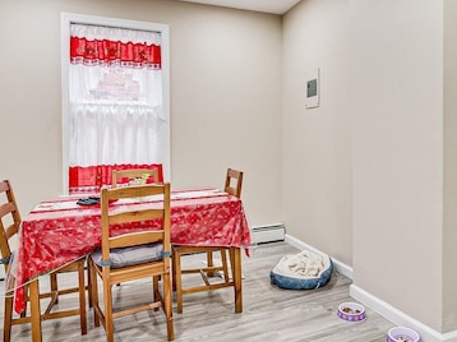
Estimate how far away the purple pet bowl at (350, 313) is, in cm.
245.8
